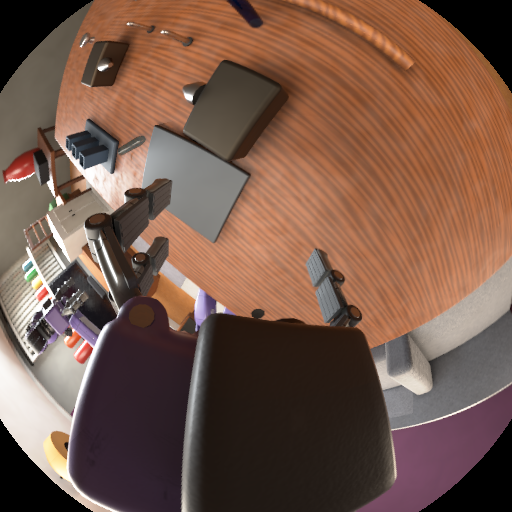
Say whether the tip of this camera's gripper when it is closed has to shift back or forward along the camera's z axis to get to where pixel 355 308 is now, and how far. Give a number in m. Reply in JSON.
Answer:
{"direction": "back", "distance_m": 0.044}

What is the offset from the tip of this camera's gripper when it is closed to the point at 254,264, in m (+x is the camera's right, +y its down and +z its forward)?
(0.008, 0.032, 0.213)

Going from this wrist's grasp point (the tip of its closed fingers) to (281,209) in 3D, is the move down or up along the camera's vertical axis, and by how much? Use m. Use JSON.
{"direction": "up", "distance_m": 0.059}

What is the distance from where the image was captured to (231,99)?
15.5 cm

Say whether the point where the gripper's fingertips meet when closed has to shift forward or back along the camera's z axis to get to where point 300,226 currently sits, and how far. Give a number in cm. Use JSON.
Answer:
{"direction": "forward", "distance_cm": 13.4}

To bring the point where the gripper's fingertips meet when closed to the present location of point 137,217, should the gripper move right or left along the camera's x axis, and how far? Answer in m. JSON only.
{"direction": "left", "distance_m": 0.053}

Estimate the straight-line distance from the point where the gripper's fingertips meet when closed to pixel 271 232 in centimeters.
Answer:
16.5

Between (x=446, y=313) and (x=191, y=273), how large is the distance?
141.1cm

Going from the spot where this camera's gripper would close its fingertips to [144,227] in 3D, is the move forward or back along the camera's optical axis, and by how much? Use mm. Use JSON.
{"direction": "back", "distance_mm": 58}

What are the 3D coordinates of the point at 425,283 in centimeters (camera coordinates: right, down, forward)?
(33.5, 5.4, 24.9)

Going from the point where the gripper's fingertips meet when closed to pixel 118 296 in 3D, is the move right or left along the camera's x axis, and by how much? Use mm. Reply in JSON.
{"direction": "left", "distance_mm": 34}

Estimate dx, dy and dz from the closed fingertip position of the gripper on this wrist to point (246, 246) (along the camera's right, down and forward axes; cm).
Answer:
(-0.7, -0.3, 19.4)

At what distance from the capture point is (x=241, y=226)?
0.325m

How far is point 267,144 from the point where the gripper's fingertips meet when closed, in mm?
166

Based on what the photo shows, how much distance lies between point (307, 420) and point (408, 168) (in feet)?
0.973

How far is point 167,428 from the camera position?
0.84 inches

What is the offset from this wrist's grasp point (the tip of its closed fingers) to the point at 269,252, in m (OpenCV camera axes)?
(0.036, 0.008, 0.184)

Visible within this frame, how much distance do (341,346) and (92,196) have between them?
2914 millimetres

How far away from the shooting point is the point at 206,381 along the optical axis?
1.7cm

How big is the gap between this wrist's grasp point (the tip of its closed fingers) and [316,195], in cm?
15.8
